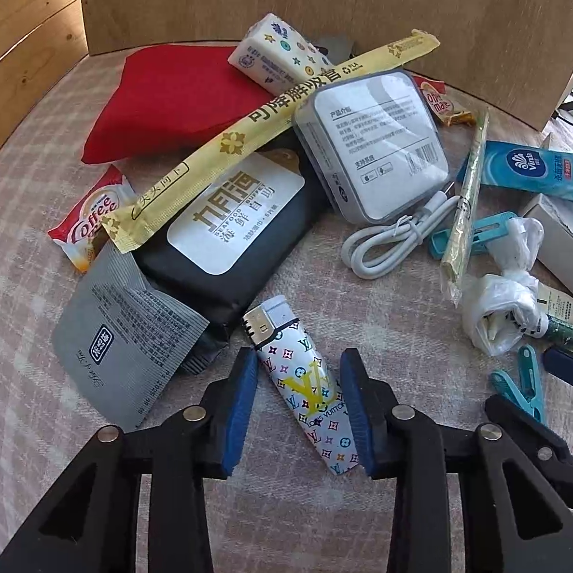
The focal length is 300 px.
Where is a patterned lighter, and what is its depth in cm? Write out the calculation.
Location: (295, 366)
Edges: (284, 399), (328, 371)
Size in pixels = sqrt((328 - 284)^2 + (399 - 371)^2) = 52 px
Actual size ≈ 2.1 cm
Depth = focal length * actual size / size in pixels = 300 * 2.1 / 52 = 12.1 cm
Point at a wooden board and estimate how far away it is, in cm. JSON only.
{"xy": [496, 59], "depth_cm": 16.7}
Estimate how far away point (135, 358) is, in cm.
10.5
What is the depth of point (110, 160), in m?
0.137
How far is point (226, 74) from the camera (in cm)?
13.9
